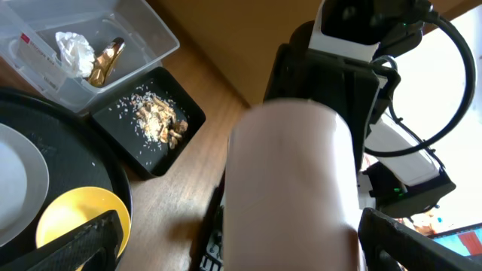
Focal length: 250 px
After a 6 inches push forward along its pointing axis, is the end effector still shy of the yellow bowl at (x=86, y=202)? Return a boolean.
true

Sideways adjustment for the yellow bowl? Report lengths in inches.
left 9.6

